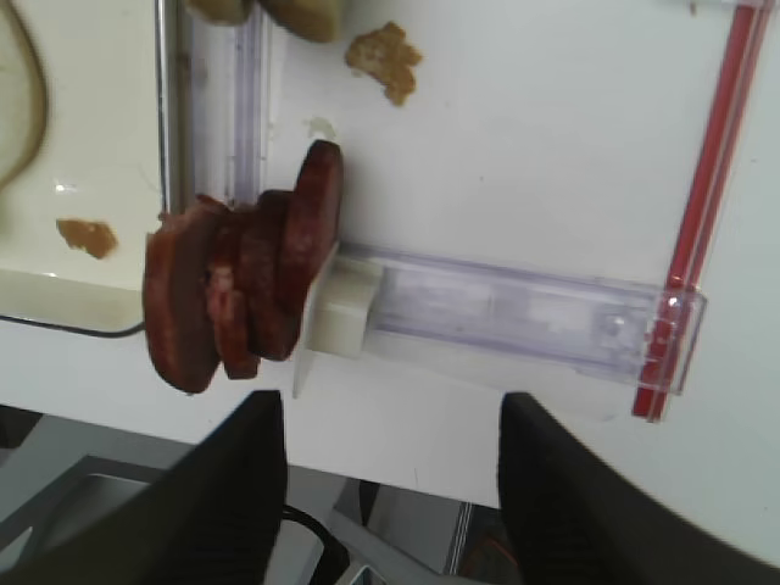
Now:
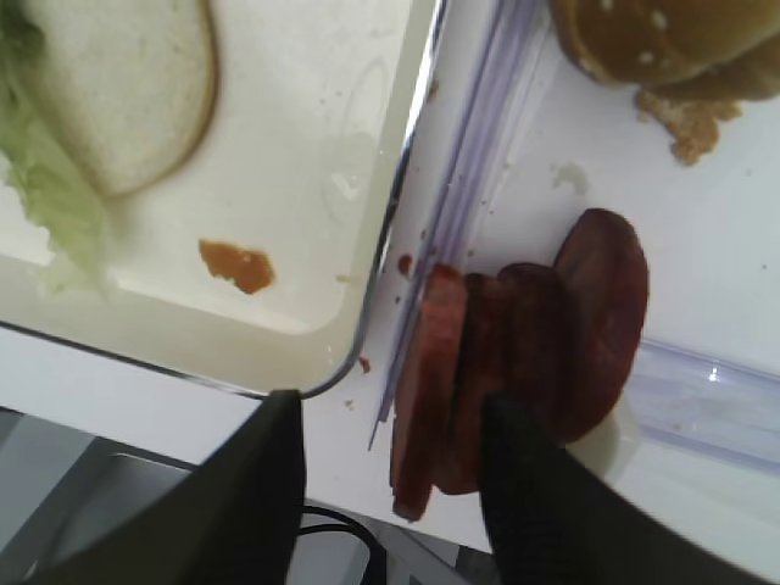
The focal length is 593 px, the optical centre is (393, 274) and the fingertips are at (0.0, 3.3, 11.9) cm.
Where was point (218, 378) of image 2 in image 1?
[71, 324]
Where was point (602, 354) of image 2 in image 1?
[295, 233]
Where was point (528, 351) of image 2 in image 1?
[250, 241]
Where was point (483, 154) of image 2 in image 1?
[249, 120]
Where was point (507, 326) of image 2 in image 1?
[242, 228]
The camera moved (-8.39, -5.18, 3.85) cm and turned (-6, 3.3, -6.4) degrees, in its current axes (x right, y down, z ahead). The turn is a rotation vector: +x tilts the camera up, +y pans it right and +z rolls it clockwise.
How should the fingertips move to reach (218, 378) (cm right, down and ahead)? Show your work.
In image 1: (71, 324)
Lens distortion: small
Corrected for the turn = (71, 324) rotated by (6, -3.3, 6.4) degrees = (25, 223)
Parallax in x = 25 - 218 = -193 px
Pixels from centre = 25 - 393 = -368 px
Depth = (focal length * move right - pixels from centre * move ahead) / parallax = (593 * (-8.39) - (-368) * 3.85) / (-193) = (-4975.27 - (-1416.8)) / (-193) = -3558.47 / (-193) = 18.4 cm
Right of the camera = (x - centre x) * depth / focal length = (218 - 393) * 18.4 / 593 = -5.4 cm
Down from the camera = (y - centre y) * depth / focal length = (378 - 274) * 18.4 / 593 = 3.2 cm
From the fingertips = (right, down, depth) - fingertips = (-5.4, 3.2, 18.4) - (0.0, 3.3, 11.9) = (-5.4, -0.1, 6.5) cm
If I closed now, would that point be between the fingertips? no
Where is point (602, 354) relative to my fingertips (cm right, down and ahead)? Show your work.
In image 1: (295, 233)
Lens distortion: small
Corrected for the turn = (295, 233) rotated by (6, -3.3, 6.4) degrees = (267, 156)
Parallax in x = 267 - 602 = -335 px
Pixels from centre = 267 - 393 = -126 px
Depth = (focal length * move right - pixels from centre * move ahead) / parallax = (593 * (-8.39) - (-126) * 3.85) / (-335) = (-4975.27 - (-485.1)) / (-335) = -4490.17 / (-335) = 13.4 cm
Right of the camera = (x - centre x) * depth / focal length = (602 - 393) * 13.4 / 593 = 4.7 cm
Down from the camera = (y - centre y) * depth / focal length = (354 - 274) * 13.4 / 593 = 1.8 cm
From the fingertips = (right, down, depth) - fingertips = (4.7, 1.8, 13.4) - (0.0, 3.3, 11.9) = (4.7, -1.5, 1.5) cm
If I closed now, would that point be between the fingertips? no
